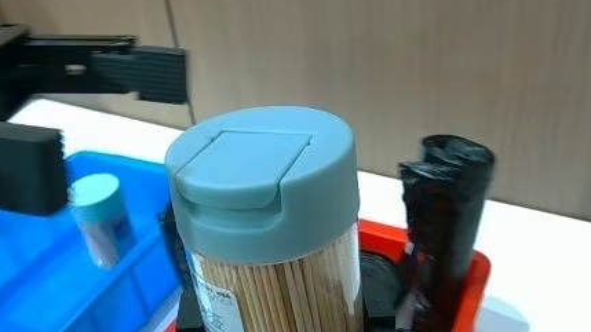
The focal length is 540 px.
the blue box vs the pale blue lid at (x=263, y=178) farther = the blue box
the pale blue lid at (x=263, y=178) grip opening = 42 mm
